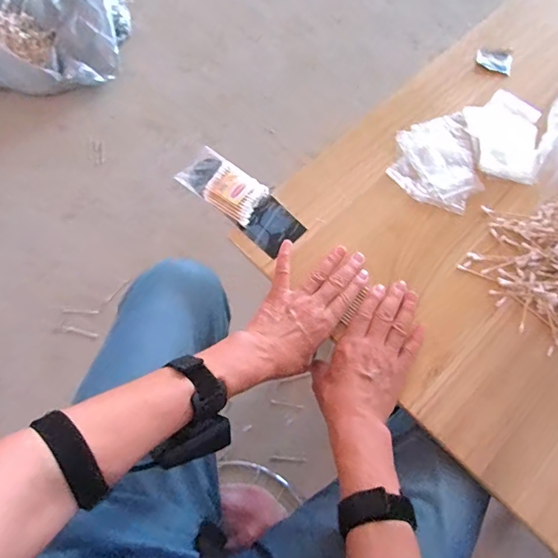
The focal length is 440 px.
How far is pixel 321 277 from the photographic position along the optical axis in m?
0.499

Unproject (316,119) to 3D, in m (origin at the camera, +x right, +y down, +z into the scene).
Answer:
(0.111, -0.468, 1.279)

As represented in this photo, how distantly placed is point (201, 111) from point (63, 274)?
1.893ft

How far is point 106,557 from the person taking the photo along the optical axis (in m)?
0.347

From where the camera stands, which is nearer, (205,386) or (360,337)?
(205,386)

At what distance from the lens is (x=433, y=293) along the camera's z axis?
519 millimetres

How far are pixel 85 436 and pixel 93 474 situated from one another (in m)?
0.030

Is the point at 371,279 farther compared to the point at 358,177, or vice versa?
the point at 358,177

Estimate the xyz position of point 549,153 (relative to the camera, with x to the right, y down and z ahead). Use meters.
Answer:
(0.320, -0.148, 0.518)

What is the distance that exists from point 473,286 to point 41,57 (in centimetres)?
129.3

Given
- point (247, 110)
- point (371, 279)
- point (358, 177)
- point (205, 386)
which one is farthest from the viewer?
point (247, 110)

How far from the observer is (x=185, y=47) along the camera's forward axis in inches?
50.77

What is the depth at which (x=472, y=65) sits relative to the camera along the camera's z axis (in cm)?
65.5

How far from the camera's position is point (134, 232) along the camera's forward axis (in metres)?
1.048

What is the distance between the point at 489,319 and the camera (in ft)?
1.674

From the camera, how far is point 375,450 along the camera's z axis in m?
0.390

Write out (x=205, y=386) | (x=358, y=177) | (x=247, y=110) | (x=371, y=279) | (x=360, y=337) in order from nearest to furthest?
(x=205, y=386) → (x=360, y=337) → (x=371, y=279) → (x=358, y=177) → (x=247, y=110)

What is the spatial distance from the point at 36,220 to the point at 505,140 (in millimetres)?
1033

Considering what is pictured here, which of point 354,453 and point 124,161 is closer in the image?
point 354,453

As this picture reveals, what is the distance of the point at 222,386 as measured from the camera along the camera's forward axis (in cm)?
38.0

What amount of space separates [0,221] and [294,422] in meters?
0.866

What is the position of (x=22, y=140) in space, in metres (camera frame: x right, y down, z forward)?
(-0.707, -0.380, 1.204)

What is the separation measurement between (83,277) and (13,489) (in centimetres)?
83.1
